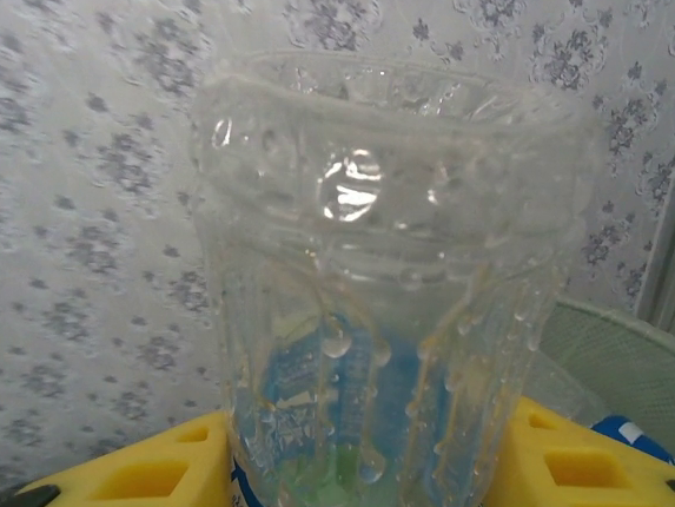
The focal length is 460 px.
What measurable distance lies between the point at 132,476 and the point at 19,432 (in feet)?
1.795

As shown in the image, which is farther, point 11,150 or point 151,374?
point 151,374

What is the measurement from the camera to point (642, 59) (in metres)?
0.358

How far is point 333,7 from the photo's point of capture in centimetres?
30.9

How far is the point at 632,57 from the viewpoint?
1.166 ft

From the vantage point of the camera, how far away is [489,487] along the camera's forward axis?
7.9 cm

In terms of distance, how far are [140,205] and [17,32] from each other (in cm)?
13.4

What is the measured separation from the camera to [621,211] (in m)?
0.445

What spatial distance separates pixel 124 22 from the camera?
298mm

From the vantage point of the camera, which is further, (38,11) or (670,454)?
(38,11)

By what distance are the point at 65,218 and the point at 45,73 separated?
11.1 cm

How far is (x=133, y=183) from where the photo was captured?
0.359 m

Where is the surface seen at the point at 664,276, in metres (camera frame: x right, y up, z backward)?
(0.356, -0.025, -0.483)

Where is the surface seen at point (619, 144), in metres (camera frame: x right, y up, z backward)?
(0.251, 0.097, -0.400)

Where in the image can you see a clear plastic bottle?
(388,305)

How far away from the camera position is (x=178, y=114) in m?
0.335

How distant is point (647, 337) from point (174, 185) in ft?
1.090

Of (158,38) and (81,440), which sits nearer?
(158,38)
